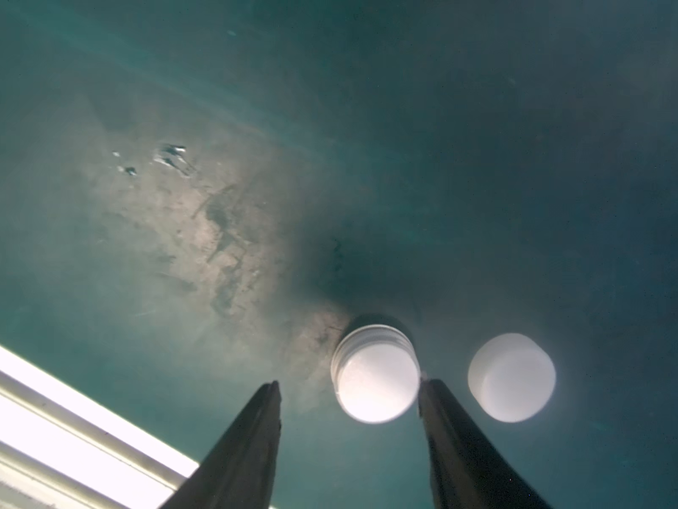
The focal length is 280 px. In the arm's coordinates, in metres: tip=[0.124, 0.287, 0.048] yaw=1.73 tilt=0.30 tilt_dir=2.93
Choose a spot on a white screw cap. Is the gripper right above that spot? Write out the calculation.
White screw cap: at (377, 374)
Where the gripper would land: (339, 346)
Gap right in the image ≈ 0.016 m
Gap up in the image ≈ -0.009 m
Image right, in the arm's axes = (cos(yaw), sin(yaw)) = (cos(1.73), sin(1.73)) = (-0.159, 0.987)
Image up, in the arm's axes = (-sin(yaw), cos(yaw)) = (-0.987, -0.159)
Move = gap right × image right + gap up × image up = 0.016 × (-0.159, 0.987) + (-0.009) × (-0.987, -0.159) = (0.006, 0.017) m
Target = tip + move = (0.124, 0.287) + (0.006, 0.017) = (0.130, 0.304) m
Distance to move = √(0.006² + 0.017²) = 0.018 m
Lined up (within 0.02 m)? 0.018 < 0.02, so yes
